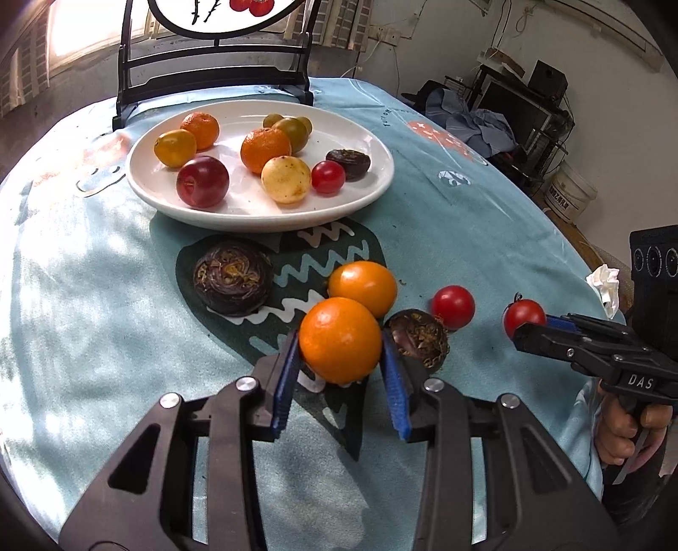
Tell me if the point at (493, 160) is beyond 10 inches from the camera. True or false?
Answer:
True
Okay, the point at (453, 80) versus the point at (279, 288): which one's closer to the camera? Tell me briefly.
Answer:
The point at (279, 288).
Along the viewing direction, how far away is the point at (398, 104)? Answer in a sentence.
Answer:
It's roughly 19.9 inches from the lens.
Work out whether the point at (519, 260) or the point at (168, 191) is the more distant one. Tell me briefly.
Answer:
Looks like the point at (519, 260).
